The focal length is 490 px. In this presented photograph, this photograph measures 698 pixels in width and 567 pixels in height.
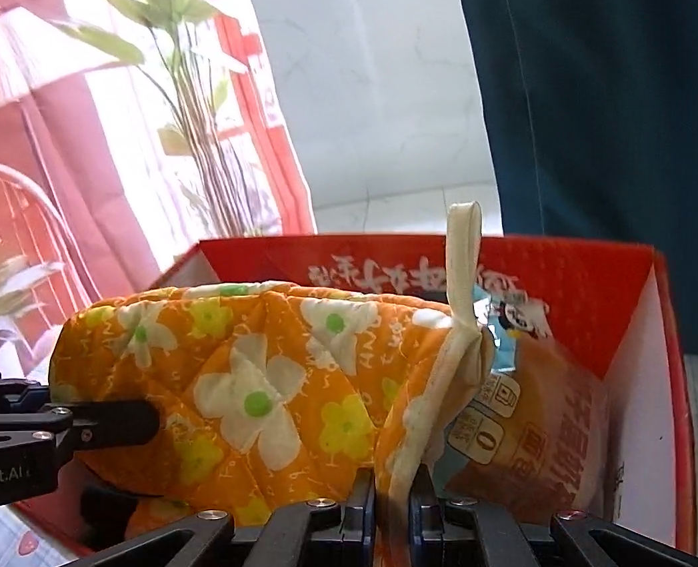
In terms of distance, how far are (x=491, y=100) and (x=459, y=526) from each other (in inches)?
11.84

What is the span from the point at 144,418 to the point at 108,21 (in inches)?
26.08

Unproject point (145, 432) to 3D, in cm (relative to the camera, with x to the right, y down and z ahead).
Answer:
(-7.6, 5.2, 16.7)

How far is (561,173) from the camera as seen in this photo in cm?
32.9

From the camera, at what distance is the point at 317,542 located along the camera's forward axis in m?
0.08

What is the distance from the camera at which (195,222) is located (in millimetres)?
797

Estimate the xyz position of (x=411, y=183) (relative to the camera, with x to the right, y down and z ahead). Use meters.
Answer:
(0.250, -0.414, 2.009)

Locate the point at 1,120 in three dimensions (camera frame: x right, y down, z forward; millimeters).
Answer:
(-423, -217, 476)

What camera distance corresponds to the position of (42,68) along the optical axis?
513 millimetres

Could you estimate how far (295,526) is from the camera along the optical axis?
3.15 inches

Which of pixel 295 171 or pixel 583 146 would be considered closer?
pixel 583 146

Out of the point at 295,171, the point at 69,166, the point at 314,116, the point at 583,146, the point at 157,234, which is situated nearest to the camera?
the point at 583,146

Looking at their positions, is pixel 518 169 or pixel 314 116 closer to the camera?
pixel 518 169

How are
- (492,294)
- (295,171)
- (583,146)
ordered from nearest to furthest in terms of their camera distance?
(492,294) < (583,146) < (295,171)

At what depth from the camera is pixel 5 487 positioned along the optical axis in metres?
0.11

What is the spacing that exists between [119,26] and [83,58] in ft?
0.27

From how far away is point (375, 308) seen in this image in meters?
0.15

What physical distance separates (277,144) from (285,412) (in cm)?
86.0

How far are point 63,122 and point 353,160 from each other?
1.51 metres

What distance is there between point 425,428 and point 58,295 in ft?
2.04

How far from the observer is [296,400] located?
15.4 centimetres

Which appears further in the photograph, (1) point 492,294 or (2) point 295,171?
(2) point 295,171

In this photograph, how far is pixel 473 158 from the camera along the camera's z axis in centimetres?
190.5
